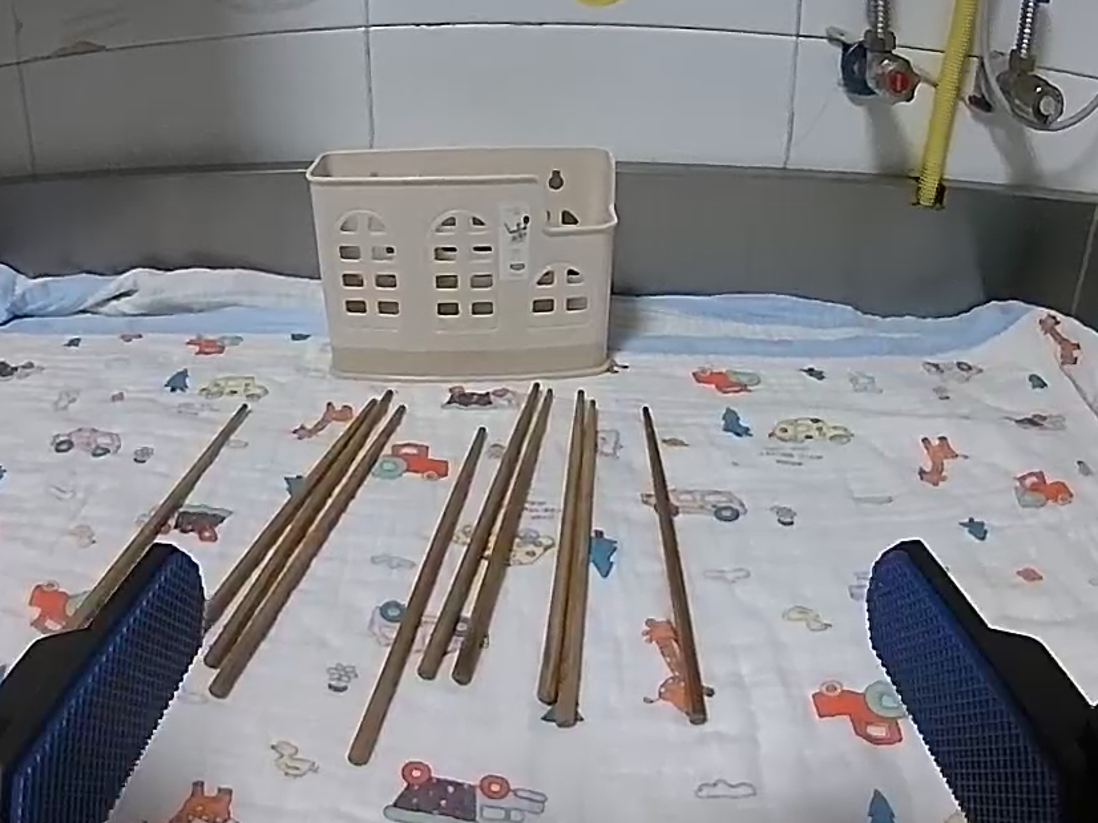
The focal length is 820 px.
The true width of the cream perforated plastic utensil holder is nineteen centimetres.
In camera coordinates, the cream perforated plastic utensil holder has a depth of fifty-two centimetres.
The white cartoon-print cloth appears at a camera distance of forty-four centimetres.
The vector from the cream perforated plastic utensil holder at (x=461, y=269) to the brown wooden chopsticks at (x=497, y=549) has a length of nineteen centimetres.
